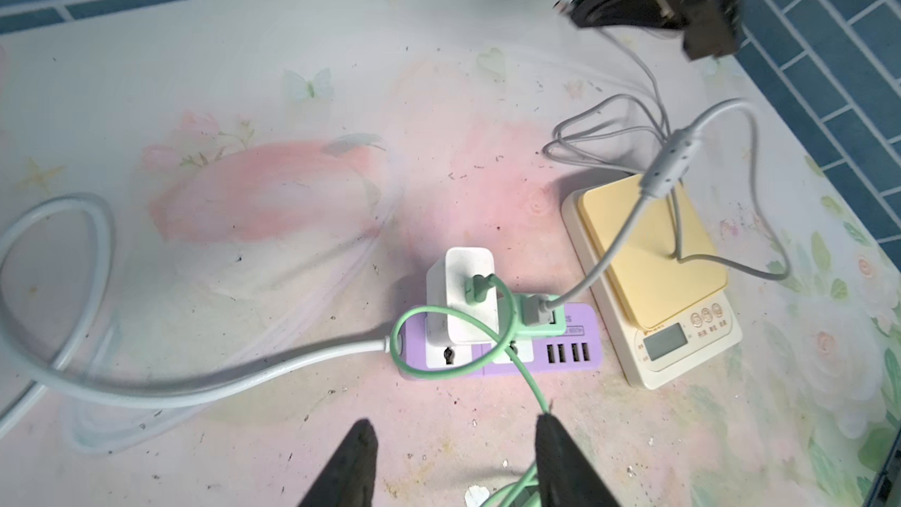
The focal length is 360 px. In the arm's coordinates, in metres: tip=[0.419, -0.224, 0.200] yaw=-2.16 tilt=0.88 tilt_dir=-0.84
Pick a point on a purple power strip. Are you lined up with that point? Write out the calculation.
Purple power strip: pixel (580, 356)
Going straight down, the gripper lands at: (380, 388)
Gap right in the image ≈ 0.150 m
Gap up in the image ≈ 0.020 m
Image right, in the arm's axes = (cos(yaw), sin(yaw)) = (cos(-2.16), sin(-2.16)) = (-0.556, -0.831)
Image up, in the arm's axes = (-sin(yaw), cos(yaw)) = (0.831, -0.556)
Move = gap right * image right + gap up * image up = 0.150 * (-0.556, -0.831) + 0.020 * (0.831, -0.556) = (-0.067, -0.136) m
Goal = tip + move = (0.419, -0.224) + (-0.067, -0.136) = (0.352, -0.360) m
Distance to move = sqrt((-0.067)^2 + (-0.136)^2) = 0.152 m
Lined up (within 0.02 m)? 0.152 >= 0.02, so no
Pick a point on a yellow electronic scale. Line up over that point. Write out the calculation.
Yellow electronic scale: pixel (653, 251)
Going straight down, the gripper lands at: (380, 388)
Gap right in the image ≈ 0.235 m
Gap up in the image ≈ 0.105 m
Image right, in the arm's axes = (cos(yaw), sin(yaw)) = (cos(-2.16), sin(-2.16)) = (-0.556, -0.831)
Image up, in the arm's axes = (-sin(yaw), cos(yaw)) = (0.831, -0.556)
Move = gap right * image right + gap up * image up = 0.235 * (-0.556, -0.831) + 0.105 * (0.831, -0.556) = (-0.043, -0.254) m
Goal = tip + move = (0.419, -0.224) + (-0.043, -0.254) = (0.376, -0.478) m
Distance to move = sqrt((-0.043)^2 + (-0.254)^2) = 0.258 m
Lined up already (within 0.02 m)? 0.258 >= 0.02, so no
